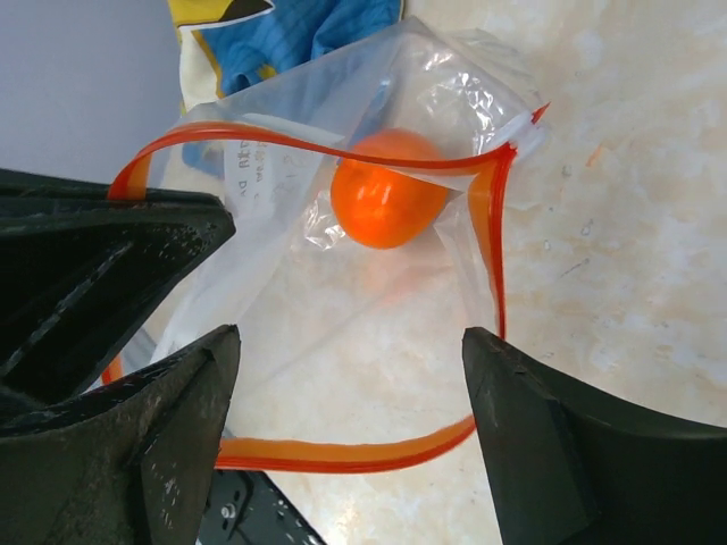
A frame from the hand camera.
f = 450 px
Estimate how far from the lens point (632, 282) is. 0.249 m.
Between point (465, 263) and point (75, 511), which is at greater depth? Point (465, 263).
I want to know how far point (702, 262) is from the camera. 0.230 m.
